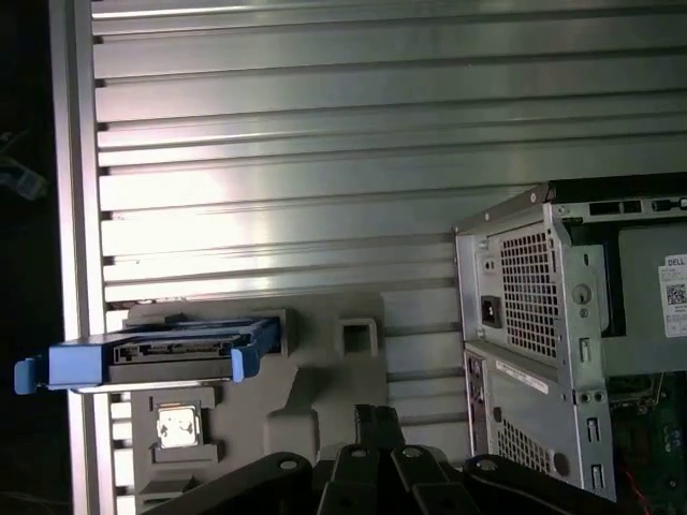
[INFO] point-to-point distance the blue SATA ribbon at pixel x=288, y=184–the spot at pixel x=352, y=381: not in the image
[INFO] deeper object, the spot at pixel x=310, y=253 vs the spot at pixel x=399, y=465: the spot at pixel x=310, y=253
[INFO] camera-to-spot at pixel x=481, y=87 distance: 0.383 m
[INFO] pixel of the grey fixture: x=322, y=376
